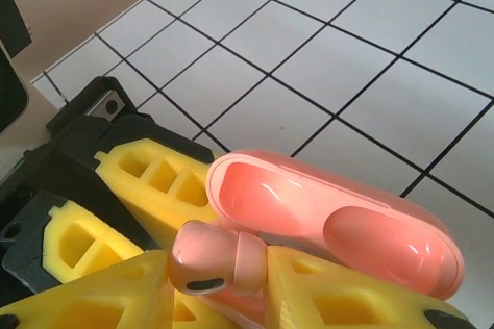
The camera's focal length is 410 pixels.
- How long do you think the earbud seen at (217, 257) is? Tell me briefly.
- Estimated 2.0 cm.
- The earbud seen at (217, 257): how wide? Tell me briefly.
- 1.4 cm or so.
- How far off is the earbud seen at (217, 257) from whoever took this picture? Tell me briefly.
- Estimated at 8.5 cm.
